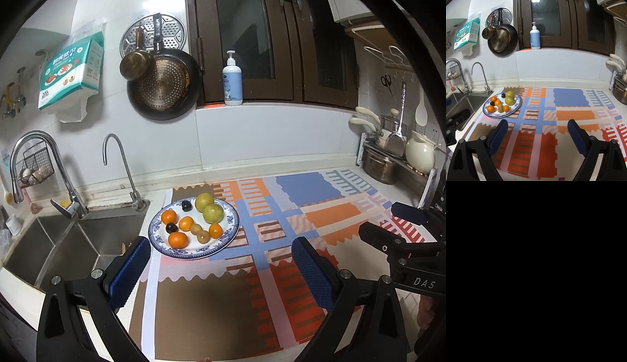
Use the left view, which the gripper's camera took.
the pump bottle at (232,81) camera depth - 17.6 inches
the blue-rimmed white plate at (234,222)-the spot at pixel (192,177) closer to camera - The blue-rimmed white plate at (234,222)
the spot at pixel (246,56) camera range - 18.3 inches
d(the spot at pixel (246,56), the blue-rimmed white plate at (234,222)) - 21.7 inches
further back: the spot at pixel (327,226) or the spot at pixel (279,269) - The spot at pixel (327,226)
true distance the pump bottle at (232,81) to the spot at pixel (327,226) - 19.1 inches
